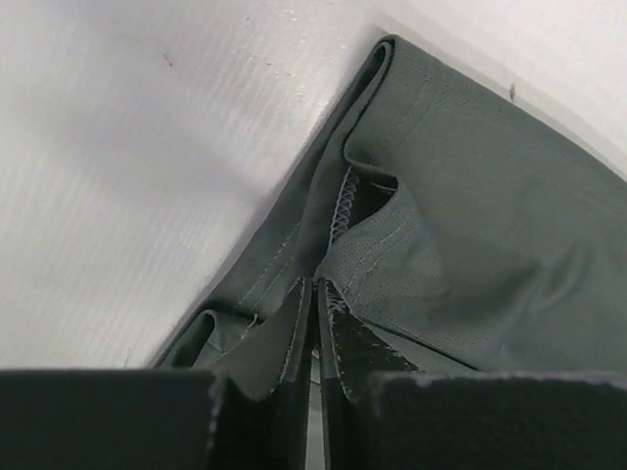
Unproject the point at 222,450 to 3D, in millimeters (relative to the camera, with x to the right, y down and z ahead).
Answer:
(-7, 16, 34)

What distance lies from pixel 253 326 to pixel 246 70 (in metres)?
0.097

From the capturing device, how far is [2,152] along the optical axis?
0.520ft

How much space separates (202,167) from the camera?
0.561 ft

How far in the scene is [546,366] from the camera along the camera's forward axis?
230 mm

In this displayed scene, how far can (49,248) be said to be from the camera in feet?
0.565

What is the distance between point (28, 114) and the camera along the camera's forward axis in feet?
0.510

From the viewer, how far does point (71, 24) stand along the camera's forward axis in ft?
0.489

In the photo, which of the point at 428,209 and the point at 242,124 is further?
the point at 428,209

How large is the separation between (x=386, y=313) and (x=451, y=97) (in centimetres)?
9.1

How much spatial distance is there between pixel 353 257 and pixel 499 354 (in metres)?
0.095

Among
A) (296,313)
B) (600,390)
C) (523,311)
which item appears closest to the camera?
(600,390)

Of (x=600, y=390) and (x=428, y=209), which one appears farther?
(x=428, y=209)

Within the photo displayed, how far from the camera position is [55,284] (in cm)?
17.7

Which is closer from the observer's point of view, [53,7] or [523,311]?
[53,7]

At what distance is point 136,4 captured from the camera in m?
0.150

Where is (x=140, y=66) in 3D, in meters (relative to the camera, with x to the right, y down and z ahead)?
(-0.057, -0.056, 0.156)

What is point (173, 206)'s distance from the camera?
174mm

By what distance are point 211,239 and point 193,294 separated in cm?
2.5

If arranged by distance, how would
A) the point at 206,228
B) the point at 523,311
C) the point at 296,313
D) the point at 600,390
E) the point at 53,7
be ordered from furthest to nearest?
1. the point at 523,311
2. the point at 206,228
3. the point at 53,7
4. the point at 296,313
5. the point at 600,390

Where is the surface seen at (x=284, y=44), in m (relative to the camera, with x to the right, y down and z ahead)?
(-0.010, -0.065, 0.161)

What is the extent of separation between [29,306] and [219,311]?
0.072 meters

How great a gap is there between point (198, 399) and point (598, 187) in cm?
21.5
